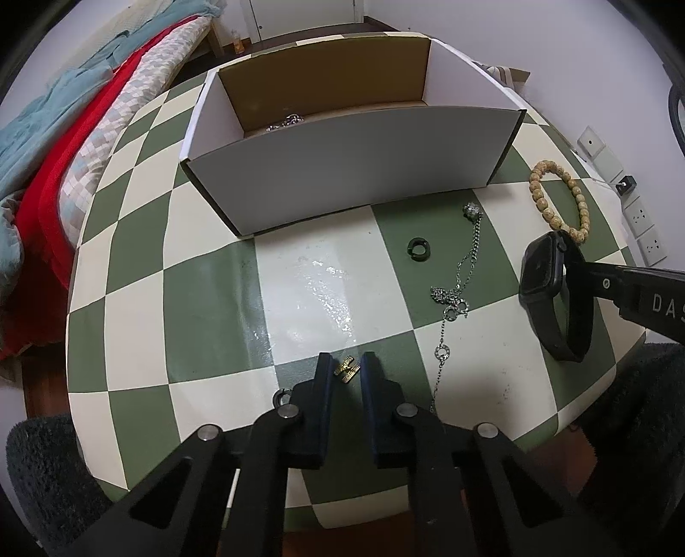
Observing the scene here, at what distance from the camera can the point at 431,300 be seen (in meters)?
0.138

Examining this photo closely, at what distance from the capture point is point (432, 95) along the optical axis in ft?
0.570

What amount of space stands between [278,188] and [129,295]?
0.145m

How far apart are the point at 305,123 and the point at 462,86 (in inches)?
5.20

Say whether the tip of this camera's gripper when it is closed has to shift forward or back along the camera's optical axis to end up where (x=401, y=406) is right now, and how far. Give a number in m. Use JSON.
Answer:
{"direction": "back", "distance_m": 0.050}

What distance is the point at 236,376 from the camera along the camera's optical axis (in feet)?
0.429

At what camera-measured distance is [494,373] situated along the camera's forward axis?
4.81 inches

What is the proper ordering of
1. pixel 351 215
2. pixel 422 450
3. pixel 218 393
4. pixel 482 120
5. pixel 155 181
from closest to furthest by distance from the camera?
pixel 422 450, pixel 482 120, pixel 218 393, pixel 351 215, pixel 155 181

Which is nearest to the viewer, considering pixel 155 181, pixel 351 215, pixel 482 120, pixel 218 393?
pixel 482 120

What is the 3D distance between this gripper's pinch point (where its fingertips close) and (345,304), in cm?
2.9

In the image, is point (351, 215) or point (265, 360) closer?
point (265, 360)

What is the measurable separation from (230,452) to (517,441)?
0.476 ft

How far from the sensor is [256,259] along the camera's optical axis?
0.152 meters

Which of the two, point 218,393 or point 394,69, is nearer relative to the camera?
point 218,393

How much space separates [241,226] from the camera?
0.481 feet

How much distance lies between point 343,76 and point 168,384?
0.260 m

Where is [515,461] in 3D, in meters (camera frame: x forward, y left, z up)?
(0.050, -0.048, -0.048)

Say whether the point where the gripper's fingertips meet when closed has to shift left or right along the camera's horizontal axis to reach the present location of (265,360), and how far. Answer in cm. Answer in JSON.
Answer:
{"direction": "left", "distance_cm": 4.2}

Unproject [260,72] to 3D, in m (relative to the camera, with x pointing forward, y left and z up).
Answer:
(0.142, 0.064, 0.168)

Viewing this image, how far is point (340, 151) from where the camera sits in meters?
0.112

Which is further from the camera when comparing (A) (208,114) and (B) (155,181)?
(B) (155,181)

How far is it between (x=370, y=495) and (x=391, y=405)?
0.069 meters

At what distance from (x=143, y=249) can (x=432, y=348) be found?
0.220 m

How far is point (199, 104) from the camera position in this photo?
0.354 ft

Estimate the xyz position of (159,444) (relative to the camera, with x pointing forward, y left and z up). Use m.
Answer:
(0.117, 0.120, -0.099)

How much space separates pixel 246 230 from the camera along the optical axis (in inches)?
5.99

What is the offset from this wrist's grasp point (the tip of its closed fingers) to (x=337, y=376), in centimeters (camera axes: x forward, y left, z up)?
(-0.2, 0.3, -0.8)
